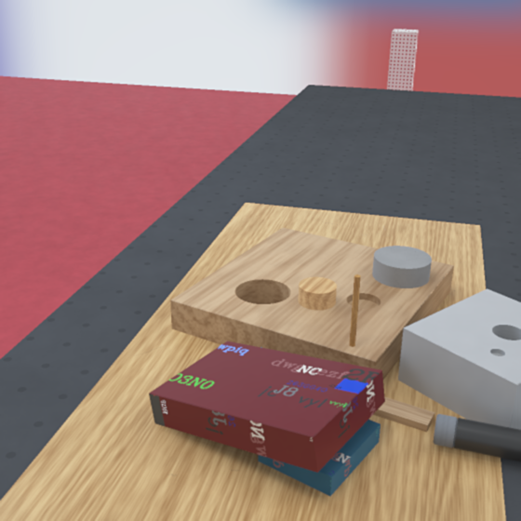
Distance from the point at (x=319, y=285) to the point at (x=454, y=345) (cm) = 12.2 cm
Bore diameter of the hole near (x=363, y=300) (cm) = 2.7 cm
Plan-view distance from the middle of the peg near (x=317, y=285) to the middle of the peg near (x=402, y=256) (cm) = 8.8 cm
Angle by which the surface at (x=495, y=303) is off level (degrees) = 0°
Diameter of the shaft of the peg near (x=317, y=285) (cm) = 2.9 cm
